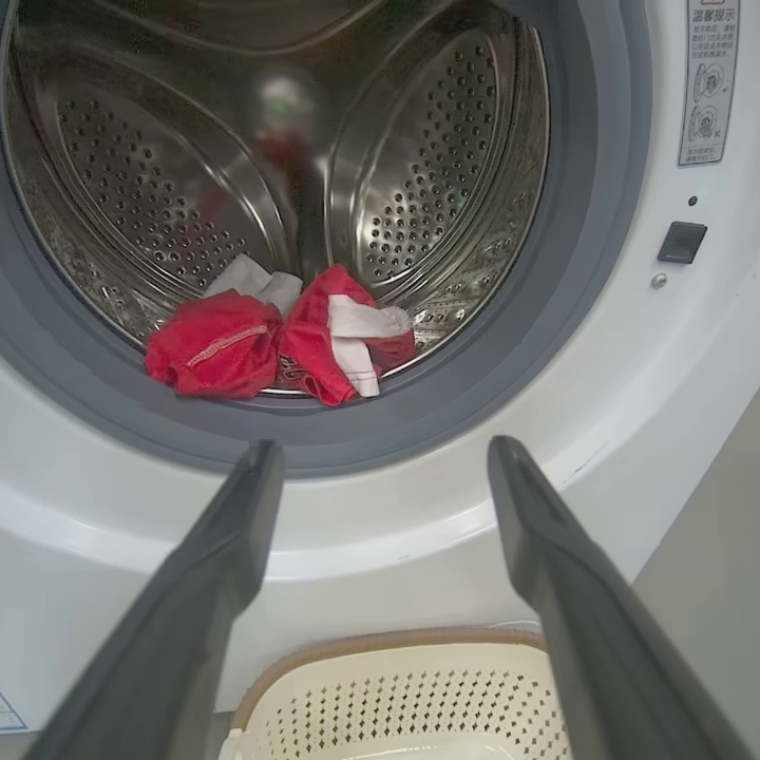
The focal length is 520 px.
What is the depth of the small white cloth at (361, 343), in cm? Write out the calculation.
Physical size ~ 5.8 cm
Opposite edges: (352, 385), (371, 307)
Size in the image = sqrt((371 - 352)**2 + (385 - 307)**2) = 80 px
Distance = focal length * physical size / size in the image = 520 * 5.8 / 80 = 37.7 cm
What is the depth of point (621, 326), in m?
0.303
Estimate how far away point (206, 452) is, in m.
0.308
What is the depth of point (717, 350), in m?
0.304
